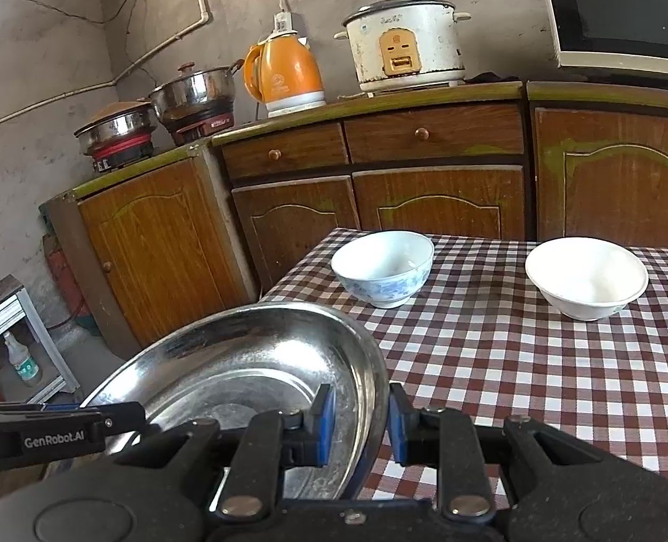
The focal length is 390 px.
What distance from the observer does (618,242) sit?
587 mm

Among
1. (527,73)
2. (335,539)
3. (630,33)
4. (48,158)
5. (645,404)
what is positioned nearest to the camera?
(335,539)

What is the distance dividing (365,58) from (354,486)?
0.893 m

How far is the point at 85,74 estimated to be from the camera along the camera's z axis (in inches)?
62.18

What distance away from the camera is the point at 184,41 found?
142.0cm

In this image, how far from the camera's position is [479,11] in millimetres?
894

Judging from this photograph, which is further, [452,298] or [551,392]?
[452,298]

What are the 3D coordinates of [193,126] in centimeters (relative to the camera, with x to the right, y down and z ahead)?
(-43.9, -45.5, 110.3)

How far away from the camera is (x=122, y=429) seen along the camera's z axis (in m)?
0.168

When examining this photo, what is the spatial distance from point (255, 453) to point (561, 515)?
0.058m

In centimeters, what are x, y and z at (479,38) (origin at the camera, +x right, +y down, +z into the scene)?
(40.9, -68.9, 93.4)

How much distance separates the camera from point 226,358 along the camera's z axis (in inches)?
8.61

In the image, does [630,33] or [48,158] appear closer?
[630,33]

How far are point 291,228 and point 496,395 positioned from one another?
74.1 centimetres

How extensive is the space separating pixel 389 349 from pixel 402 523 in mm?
372

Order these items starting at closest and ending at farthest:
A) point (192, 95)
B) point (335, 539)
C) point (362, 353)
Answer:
point (335, 539) → point (362, 353) → point (192, 95)

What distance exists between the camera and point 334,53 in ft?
3.856

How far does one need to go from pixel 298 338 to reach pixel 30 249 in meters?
1.918

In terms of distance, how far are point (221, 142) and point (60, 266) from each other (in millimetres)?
1066

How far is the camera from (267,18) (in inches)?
47.74

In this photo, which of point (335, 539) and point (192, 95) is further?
point (192, 95)

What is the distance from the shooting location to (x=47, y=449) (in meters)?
0.124

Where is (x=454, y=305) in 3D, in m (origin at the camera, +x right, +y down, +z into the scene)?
(0.147, 0.042, 0.459)
